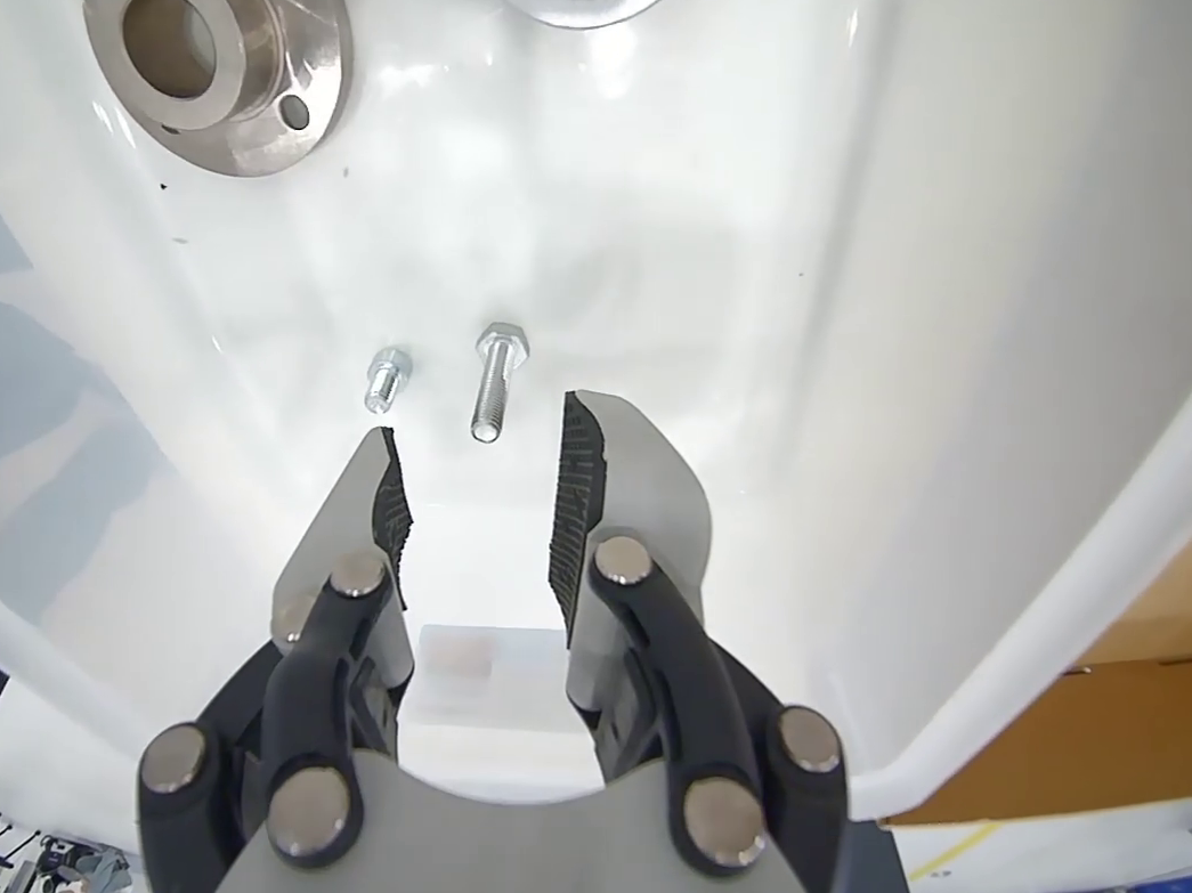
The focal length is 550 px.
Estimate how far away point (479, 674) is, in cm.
16.1
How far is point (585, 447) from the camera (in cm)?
11.1
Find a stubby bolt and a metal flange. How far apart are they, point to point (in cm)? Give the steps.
Stubby bolt: at (391, 367), depth ≈ 16.5 cm
Metal flange: at (213, 3), depth ≈ 9.2 cm
Difference across the image ≈ 5.6 cm
Depth difference = 16.5 − 9.2 = 7.3 cm
Total distance = √(difference across the image² + depth difference²) = √(5.6² + 7.3²) = 9.2 cm
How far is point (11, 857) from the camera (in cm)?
371.7
